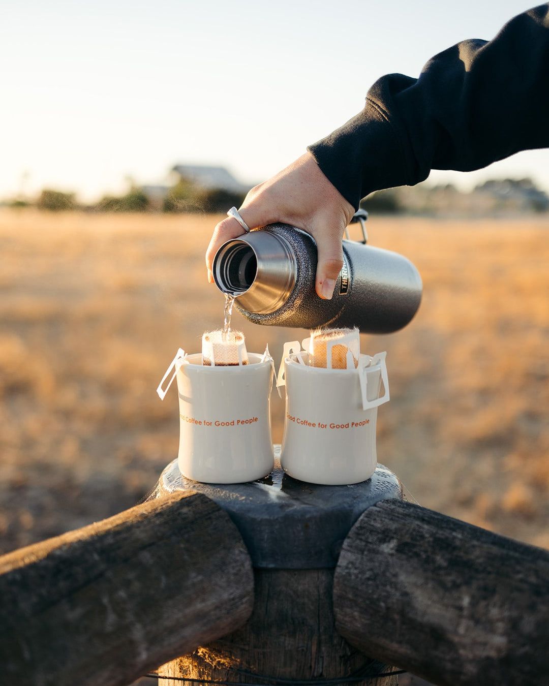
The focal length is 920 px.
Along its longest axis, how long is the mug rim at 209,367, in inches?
I'd say 3.3 inches.
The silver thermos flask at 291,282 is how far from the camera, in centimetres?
The depth is 85.6 centimetres.
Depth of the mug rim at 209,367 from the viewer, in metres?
Looks like 0.795 metres.
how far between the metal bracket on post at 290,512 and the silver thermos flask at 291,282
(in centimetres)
I get 22.3 centimetres.
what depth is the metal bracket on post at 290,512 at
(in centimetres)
About 74.7 centimetres.
